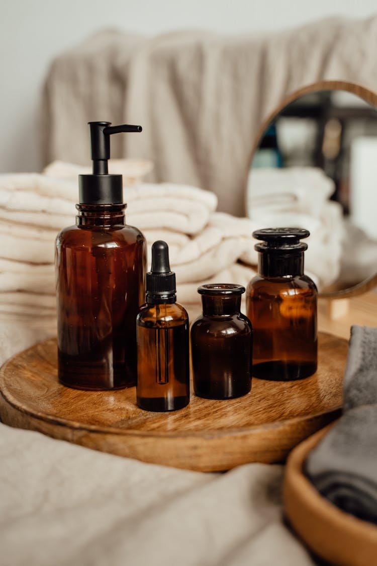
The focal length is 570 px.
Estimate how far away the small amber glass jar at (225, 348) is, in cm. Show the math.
Opposite edges: (221, 283), (221, 400)
Real span ≈ 9.8 cm
Apparent span = 400 - 283 = 117 px
Depth = focal length × real span / apparent span = 570 × 9.8 / 117 = 47.7 cm
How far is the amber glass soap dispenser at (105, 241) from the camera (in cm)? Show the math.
Opposite edges: (100, 121), (100, 390)
Real span ≈ 24.3 cm
Apparent span = 390 - 121 = 269 px
Depth = focal length × real span / apparent span = 570 × 24.3 / 269 = 51.5 cm
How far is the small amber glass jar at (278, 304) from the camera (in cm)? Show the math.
Opposite edges: (282, 227), (282, 381)
Real span ≈ 14.3 cm
Apparent span = 381 - 227 = 154 px
Depth = focal length × real span / apparent span = 570 × 14.3 / 154 = 52.9 cm
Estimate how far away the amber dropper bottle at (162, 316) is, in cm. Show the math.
Opposite edges: (163, 241), (162, 412)
Real span ≈ 13.9 cm
Apparent span = √((163 - 162)² + (412 - 241)²) = 171 px
Depth = focal length × real span / apparent span = 570 × 13.9 / 171 = 46.3 cm
